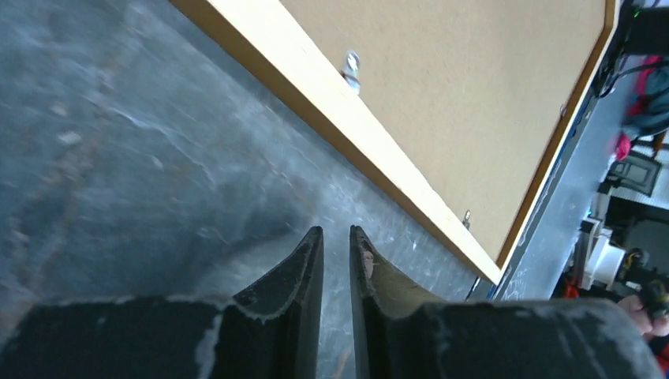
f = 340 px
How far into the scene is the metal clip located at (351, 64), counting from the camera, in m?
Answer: 0.136 metres
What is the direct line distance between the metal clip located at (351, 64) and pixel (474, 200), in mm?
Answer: 170 millimetres
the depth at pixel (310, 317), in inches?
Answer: 3.2 inches
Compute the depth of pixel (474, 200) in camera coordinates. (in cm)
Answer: 26.1 centimetres
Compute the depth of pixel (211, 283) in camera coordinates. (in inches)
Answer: 5.0 inches
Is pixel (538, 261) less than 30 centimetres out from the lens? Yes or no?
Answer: no
